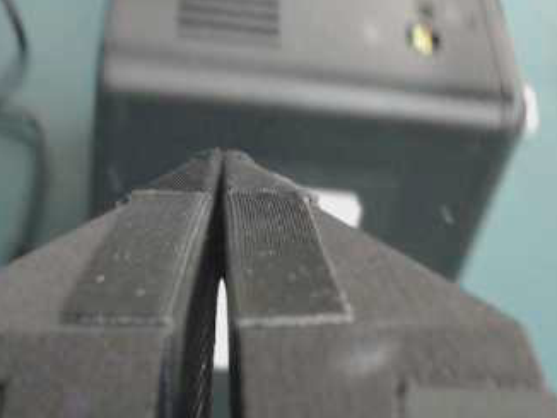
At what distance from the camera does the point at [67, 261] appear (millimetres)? 105 mm
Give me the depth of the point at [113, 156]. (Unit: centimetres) 31 cm
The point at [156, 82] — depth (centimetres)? 29 cm
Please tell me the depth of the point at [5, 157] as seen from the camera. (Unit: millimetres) 522 mm
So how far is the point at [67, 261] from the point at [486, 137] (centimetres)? 22 cm
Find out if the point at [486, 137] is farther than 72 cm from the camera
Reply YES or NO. NO
